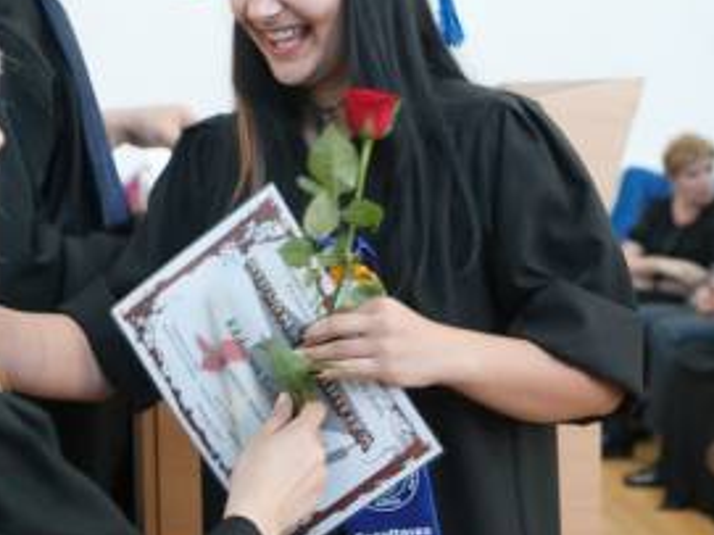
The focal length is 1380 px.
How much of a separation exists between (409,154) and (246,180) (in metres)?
0.21

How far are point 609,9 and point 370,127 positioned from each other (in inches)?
304

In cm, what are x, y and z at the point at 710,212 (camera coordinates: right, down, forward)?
(162, -25, 630)

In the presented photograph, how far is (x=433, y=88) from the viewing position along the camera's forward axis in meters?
1.60

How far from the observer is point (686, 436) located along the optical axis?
524 cm

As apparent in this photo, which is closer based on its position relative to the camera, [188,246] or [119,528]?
[119,528]

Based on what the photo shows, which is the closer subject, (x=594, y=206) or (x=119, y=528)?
(x=119, y=528)

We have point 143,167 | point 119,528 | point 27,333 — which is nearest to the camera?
point 119,528

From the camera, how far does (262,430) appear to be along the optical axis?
1.37 metres

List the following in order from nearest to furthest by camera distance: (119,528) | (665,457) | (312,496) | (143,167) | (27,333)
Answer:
1. (119,528)
2. (312,496)
3. (27,333)
4. (143,167)
5. (665,457)

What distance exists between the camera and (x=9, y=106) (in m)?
1.78

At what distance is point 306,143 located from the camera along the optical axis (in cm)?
168

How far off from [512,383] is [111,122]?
102 centimetres

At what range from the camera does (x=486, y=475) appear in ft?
5.03

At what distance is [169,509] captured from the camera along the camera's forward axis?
88.4 inches

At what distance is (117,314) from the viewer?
4.91ft

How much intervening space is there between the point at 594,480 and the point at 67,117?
1.04 meters

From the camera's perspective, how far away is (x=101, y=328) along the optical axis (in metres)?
1.64

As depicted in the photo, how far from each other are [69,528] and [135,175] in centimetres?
124

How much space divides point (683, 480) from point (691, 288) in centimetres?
109

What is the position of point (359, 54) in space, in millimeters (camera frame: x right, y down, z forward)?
(3, -242, 1554)

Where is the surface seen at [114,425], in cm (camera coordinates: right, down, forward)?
(-37, 24, 210)

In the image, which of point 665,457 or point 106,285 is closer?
point 106,285
